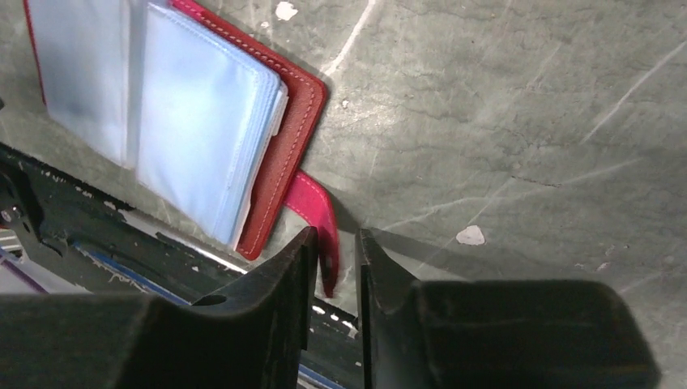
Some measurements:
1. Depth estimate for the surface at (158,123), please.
0.163 metres.
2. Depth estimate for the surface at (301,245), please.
0.117 metres.
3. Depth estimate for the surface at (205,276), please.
0.225 metres.
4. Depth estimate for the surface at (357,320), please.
0.184 metres.
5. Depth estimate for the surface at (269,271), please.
0.094 metres.
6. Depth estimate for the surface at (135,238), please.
0.241 metres.
